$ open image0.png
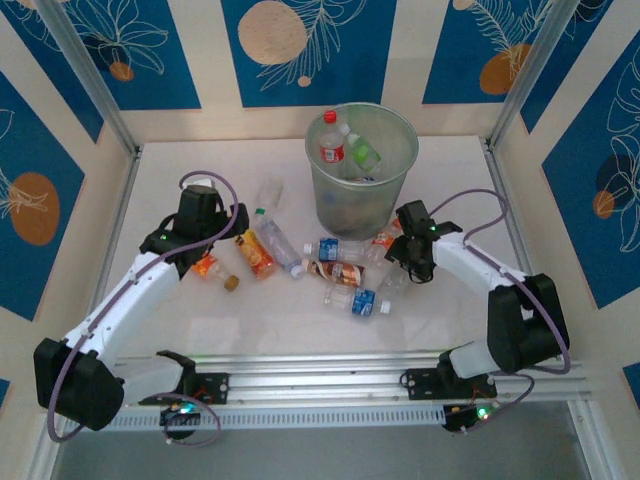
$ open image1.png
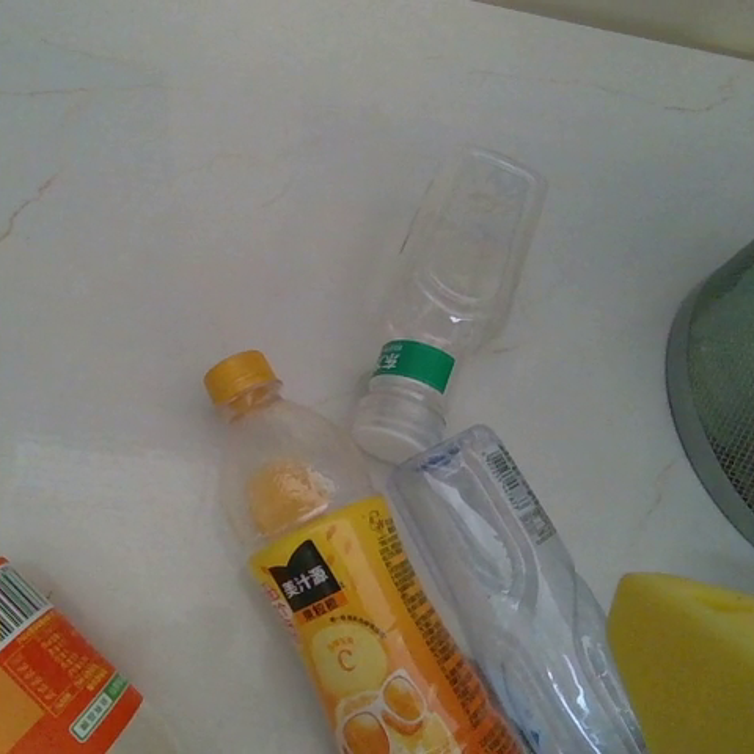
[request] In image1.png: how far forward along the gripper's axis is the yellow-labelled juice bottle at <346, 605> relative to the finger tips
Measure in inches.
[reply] 3.7
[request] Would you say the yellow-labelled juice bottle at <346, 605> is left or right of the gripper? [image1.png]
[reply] right
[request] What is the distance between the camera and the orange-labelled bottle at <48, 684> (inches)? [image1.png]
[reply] 8.7
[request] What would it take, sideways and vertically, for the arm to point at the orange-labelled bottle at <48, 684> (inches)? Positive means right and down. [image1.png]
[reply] [-3.5, 4.9]
